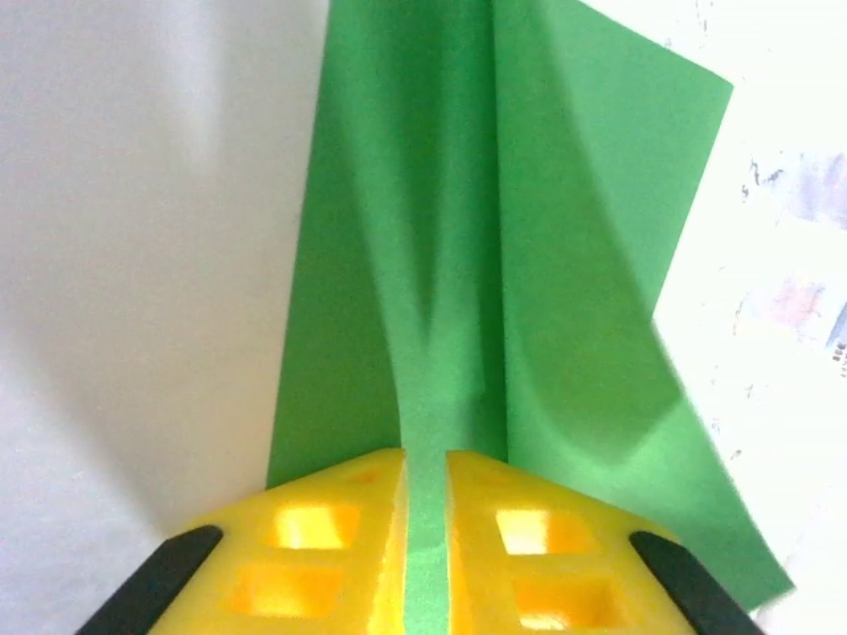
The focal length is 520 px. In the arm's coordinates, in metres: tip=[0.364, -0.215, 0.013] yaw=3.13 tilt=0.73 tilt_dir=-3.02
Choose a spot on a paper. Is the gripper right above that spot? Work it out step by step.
Paper: at (572, 138)
Where the gripper would land: (418, 470)
Offset right in the image ≈ 0.033 m
Offset up in the image ≈ 0.056 m
Image right, in the arm's axes = (cos(yaw), sin(yaw)) = (cos(3.13), sin(3.13)) = (-1.000, 0.012)
Image up, in the arm's axes = (-sin(yaw), cos(yaw)) = (-0.012, -1.000)
Move = offset right × image right + offset up × image up = 0.033 × (-1.000, 0.012) + 0.056 × (-0.012, -1.000) = (-0.034, -0.056) m
Target = tip + move = (0.364, -0.215) + (-0.034, -0.056) = (0.330, -0.271) m
Distance to move = √((-0.034)² + (-0.056)²) = 0.066 m
Lined up (within 0.02 m)? 0.066 ≥ 0.02, so no
